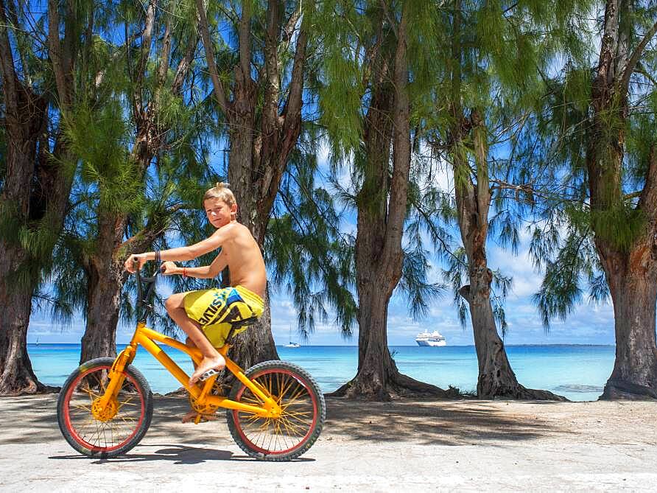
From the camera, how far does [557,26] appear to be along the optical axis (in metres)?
6.65

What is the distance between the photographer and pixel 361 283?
7964mm

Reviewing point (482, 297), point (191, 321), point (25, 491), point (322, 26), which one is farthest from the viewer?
point (482, 297)

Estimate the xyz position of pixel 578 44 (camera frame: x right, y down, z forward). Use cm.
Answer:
(260, -210, 721)

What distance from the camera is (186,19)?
21.9 ft

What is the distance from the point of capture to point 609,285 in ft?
26.1

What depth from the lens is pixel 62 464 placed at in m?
2.94

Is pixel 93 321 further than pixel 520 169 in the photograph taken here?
No

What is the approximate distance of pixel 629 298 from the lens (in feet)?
25.2

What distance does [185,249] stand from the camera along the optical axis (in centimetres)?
308

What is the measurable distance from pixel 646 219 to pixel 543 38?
2345 millimetres

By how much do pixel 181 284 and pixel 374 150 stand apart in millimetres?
3306

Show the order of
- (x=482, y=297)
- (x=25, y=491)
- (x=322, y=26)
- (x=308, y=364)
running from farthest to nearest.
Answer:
(x=308, y=364)
(x=482, y=297)
(x=322, y=26)
(x=25, y=491)

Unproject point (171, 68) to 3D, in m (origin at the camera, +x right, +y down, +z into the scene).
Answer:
(-1.96, -2.24, 8.78)

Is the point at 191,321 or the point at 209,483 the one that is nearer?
the point at 209,483

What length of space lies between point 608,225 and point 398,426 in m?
3.96

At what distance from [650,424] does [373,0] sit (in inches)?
165

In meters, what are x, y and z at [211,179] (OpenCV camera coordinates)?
(-1.48, -0.85, 8.84)

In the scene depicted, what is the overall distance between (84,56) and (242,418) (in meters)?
5.31

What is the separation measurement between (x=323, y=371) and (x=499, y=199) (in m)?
15.8

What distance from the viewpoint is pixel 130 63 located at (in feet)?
24.5

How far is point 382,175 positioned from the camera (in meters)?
7.55

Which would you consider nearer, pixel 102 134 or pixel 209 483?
pixel 209 483
